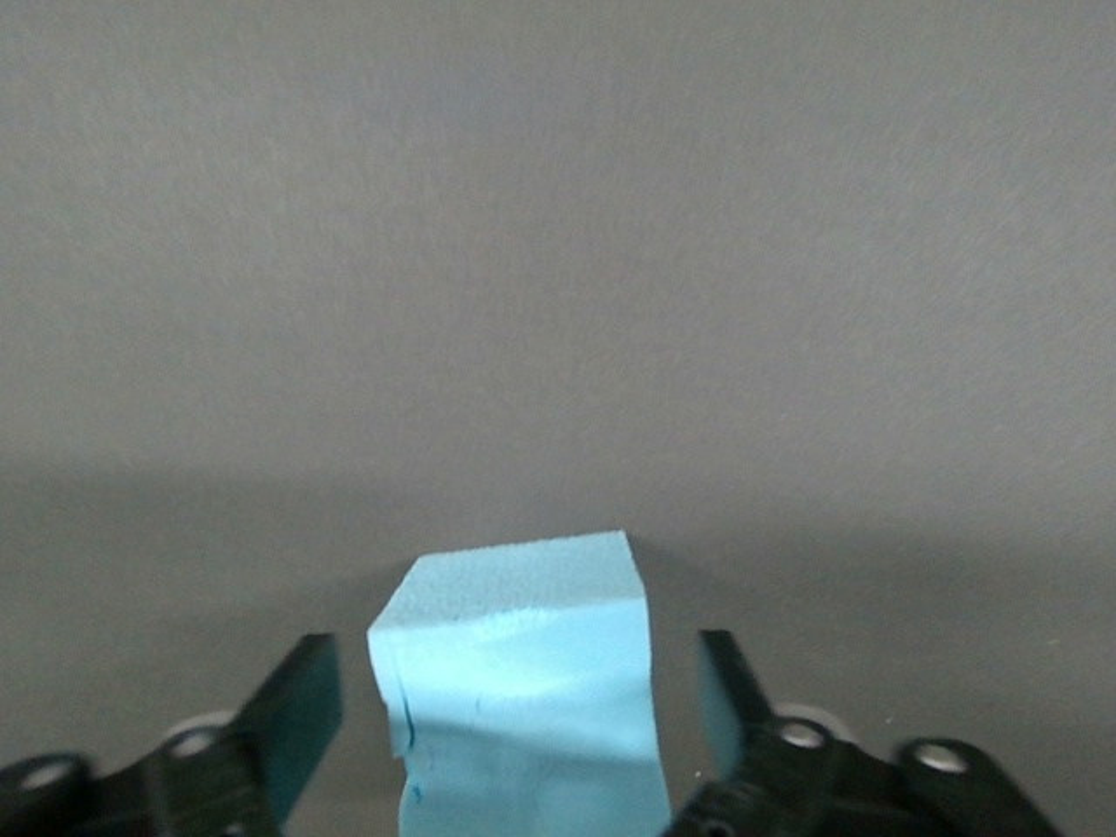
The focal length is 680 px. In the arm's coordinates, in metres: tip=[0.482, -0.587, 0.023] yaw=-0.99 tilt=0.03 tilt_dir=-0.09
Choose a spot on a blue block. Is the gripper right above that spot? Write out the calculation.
Blue block: pixel (510, 649)
Spot straight below the gripper: (521, 681)
Offset right in the image ≈ -0.001 m
Offset up in the image ≈ 0.017 m
Image right, in the arm's axes = (cos(yaw), sin(yaw)) = (cos(-0.99), sin(-0.99)) = (0.549, -0.836)
Image up, in the arm's axes = (-sin(yaw), cos(yaw)) = (0.836, 0.549)
Move = offset right × image right + offset up × image up = -0.001 × (0.549, -0.836) + 0.017 × (0.836, 0.549) = (0.014, 0.010) m
New position = tip + move = (0.482, -0.587) + (0.014, 0.010) = (0.496, -0.577) m
Length of the move = √(0.014² + 0.010²) = 0.017 m
Lined up (within 0.02 m)? 0.017 < 0.02, so yes
